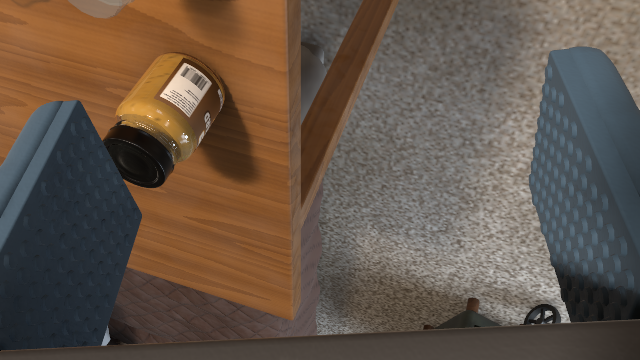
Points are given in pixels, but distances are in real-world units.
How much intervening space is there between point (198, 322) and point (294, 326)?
28.4 cm

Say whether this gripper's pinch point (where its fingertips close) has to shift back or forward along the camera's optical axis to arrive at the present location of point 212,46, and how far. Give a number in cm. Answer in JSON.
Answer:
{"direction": "forward", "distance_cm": 28.4}

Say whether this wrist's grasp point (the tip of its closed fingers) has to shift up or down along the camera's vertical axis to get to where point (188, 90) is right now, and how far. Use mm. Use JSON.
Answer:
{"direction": "up", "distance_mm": 54}

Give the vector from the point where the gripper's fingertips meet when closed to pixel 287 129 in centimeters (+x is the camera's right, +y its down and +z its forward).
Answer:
(-2.5, -3.1, 32.6)

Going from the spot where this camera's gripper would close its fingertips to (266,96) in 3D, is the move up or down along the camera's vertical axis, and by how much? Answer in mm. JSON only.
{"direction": "up", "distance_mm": 54}

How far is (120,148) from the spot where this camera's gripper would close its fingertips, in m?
0.29

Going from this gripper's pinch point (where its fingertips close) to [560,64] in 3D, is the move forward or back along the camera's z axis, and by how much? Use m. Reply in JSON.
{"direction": "back", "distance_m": 0.023}

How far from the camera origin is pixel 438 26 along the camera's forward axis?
1209 millimetres

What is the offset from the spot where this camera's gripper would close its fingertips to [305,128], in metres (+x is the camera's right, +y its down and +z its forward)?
(-0.020, -0.064, 0.692)

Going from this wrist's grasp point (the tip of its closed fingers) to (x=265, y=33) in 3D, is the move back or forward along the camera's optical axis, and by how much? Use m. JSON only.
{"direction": "forward", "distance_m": 0.259}

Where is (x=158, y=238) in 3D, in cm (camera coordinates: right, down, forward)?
(-18.5, 6.7, 67.3)

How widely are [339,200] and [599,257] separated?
168.3cm

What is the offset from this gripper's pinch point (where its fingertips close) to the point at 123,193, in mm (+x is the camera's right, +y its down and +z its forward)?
(-46, 11, 8)

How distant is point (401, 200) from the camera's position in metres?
1.68

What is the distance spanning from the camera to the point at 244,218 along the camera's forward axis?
0.58 meters

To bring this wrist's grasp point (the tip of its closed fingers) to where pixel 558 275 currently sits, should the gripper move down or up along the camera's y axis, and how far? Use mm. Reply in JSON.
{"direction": "down", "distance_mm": 27}

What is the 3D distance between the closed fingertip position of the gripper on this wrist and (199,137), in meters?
0.30

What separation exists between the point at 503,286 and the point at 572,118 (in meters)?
1.85

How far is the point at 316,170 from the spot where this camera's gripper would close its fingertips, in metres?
0.65

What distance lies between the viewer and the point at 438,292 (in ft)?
6.52
